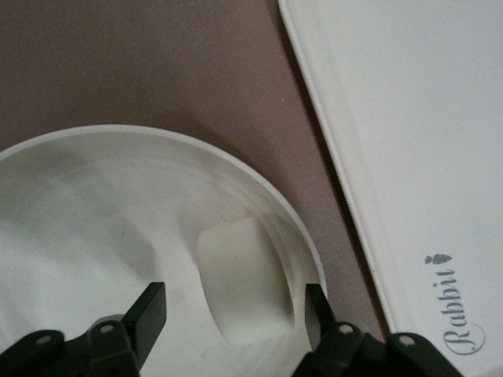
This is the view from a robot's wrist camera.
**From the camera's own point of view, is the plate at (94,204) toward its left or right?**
left

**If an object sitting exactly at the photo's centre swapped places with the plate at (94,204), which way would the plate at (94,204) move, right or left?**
right

